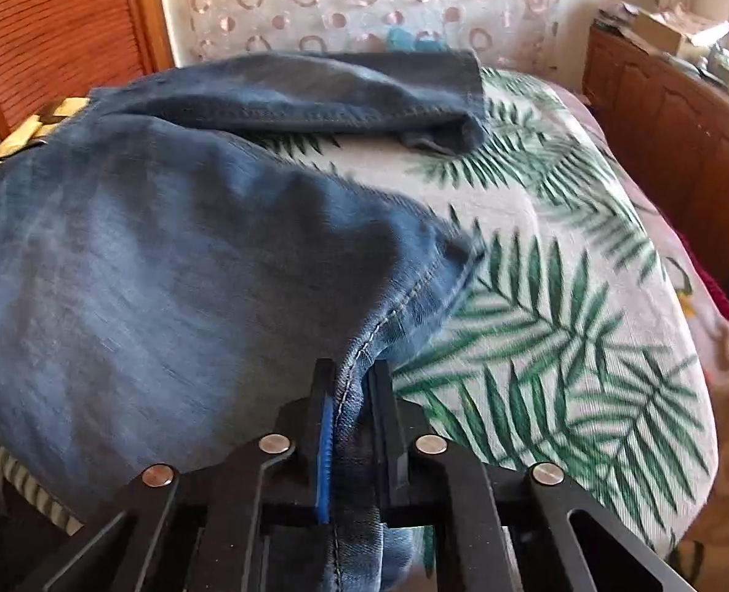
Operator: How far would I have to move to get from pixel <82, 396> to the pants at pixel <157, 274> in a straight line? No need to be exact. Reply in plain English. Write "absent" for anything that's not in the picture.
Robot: A string stretched from pixel <82, 396> to the pants at pixel <157, 274> would measure 71 mm.
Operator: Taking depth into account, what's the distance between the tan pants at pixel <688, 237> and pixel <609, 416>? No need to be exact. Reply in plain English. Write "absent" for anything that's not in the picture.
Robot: absent
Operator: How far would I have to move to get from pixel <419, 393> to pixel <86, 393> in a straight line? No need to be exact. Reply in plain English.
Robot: The real-world distance between pixel <419, 393> and pixel <86, 393> is approximately 143 mm.
